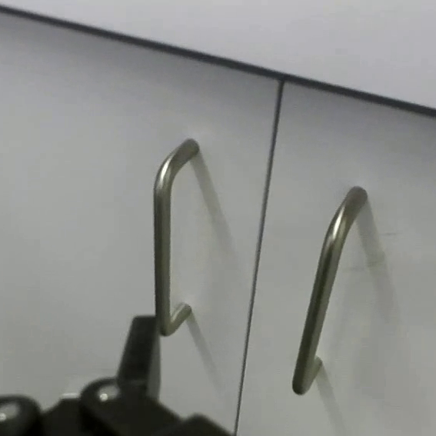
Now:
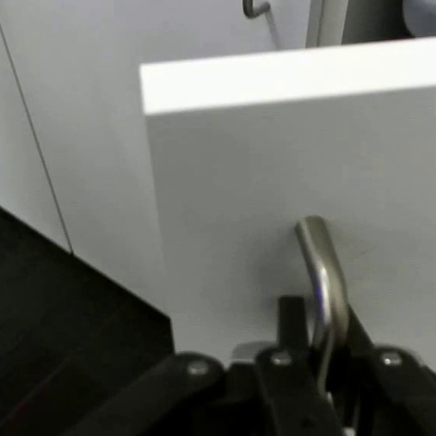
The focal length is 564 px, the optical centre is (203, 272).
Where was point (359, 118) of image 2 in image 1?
out of view
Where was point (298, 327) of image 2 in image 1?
on the gripper
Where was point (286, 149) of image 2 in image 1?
out of view
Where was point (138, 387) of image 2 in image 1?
on the gripper
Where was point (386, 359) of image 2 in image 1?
on the gripper
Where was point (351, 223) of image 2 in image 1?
out of view
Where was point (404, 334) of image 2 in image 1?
out of view
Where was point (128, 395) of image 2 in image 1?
on the gripper
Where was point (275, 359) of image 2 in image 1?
on the gripper
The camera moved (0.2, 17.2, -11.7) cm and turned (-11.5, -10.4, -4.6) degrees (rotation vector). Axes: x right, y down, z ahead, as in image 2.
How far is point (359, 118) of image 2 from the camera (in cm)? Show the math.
Match in image 1: out of view, so can't triangulate
Estimated depth ≈ 13.9 cm
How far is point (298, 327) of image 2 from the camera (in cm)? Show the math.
Match in image 1: it moves with the camera, so can't triangulate
Estimated depth ≈ 14.6 cm
